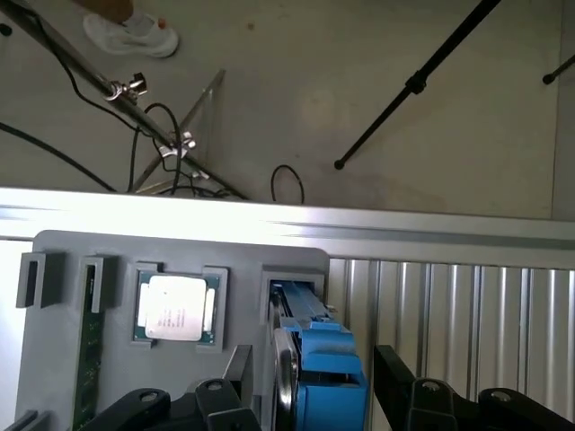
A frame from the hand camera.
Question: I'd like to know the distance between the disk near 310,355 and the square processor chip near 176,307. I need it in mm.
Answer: 160mm

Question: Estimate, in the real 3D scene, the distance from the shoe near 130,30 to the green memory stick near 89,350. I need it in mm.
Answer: 1092mm

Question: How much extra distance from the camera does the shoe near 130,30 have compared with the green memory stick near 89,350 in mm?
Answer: 813mm

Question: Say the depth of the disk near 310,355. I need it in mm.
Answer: 97mm

